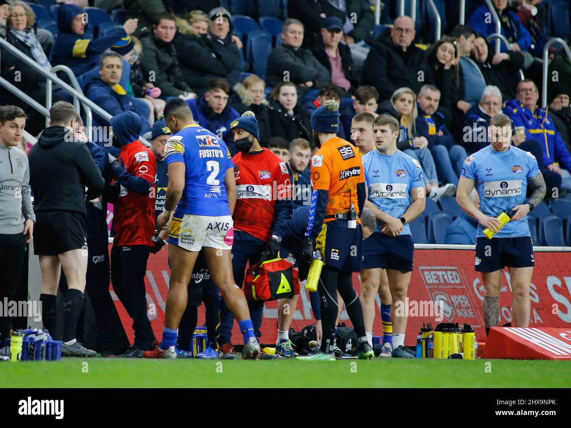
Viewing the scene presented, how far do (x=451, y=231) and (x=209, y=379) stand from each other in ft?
23.0

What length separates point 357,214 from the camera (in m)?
8.58

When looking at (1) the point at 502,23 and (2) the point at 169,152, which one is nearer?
(2) the point at 169,152

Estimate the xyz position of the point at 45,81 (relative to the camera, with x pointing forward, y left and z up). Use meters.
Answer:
(11.44, 3.16, 1.75)

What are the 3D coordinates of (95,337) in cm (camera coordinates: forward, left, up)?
(920, 201, -131)

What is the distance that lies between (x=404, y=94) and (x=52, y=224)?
704 cm

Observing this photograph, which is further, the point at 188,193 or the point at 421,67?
the point at 421,67

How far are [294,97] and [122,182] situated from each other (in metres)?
5.03

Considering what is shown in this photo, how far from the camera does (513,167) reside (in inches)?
381

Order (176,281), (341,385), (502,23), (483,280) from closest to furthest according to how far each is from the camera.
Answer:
(341,385) → (176,281) → (483,280) → (502,23)

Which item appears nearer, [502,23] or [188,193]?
[188,193]

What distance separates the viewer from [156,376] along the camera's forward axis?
19.2 ft

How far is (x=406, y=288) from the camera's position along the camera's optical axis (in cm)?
922

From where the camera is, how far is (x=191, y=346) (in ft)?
29.1

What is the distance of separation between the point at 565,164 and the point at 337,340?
24.1 feet

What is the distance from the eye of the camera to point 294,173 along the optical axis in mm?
11429

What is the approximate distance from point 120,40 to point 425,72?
5.66 meters

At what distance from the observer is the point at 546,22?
63.0ft

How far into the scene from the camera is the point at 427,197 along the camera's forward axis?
13145mm

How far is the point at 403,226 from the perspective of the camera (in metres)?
9.26

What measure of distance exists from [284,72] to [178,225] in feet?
21.9

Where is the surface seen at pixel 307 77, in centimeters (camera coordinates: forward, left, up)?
(1419, -36, 223)

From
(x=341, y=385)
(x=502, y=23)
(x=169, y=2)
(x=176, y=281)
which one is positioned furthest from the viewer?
(x=502, y=23)
